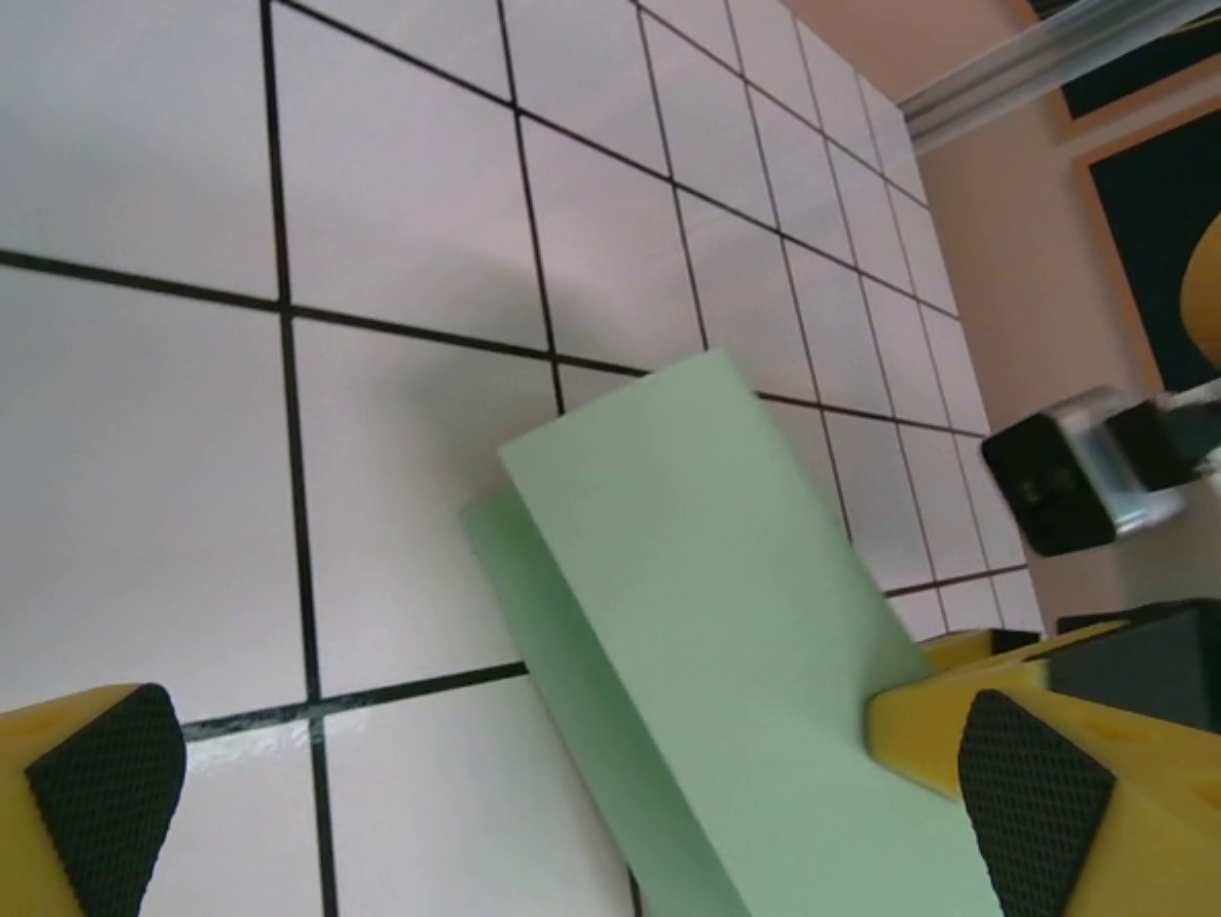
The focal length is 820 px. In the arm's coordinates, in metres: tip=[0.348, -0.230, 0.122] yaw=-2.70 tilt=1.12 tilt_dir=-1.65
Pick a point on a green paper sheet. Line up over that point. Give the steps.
Green paper sheet: at (708, 634)
Spot straight below the gripper: (172, 756)
Error right in the image: about 0.096 m
Error up in the image: about 0.029 m
Image right, in the arm's axes = (cos(yaw), sin(yaw)) = (cos(-2.70), sin(-2.70)) = (-0.904, -0.427)
Image up, in the arm's axes = (-sin(yaw), cos(yaw)) = (0.427, -0.904)
Move = error right * image right + error up * image up = 0.096 * (-0.904, -0.427) + 0.029 * (0.427, -0.904) = (-0.074, -0.067) m
New position = tip + move = (0.348, -0.230) + (-0.074, -0.067) = (0.274, -0.297) m
Distance to move = sqrt((-0.074)^2 + (-0.067)^2) = 0.100 m
Lined up before the move (within 0.02 m)? 0.100 >= 0.02, so no
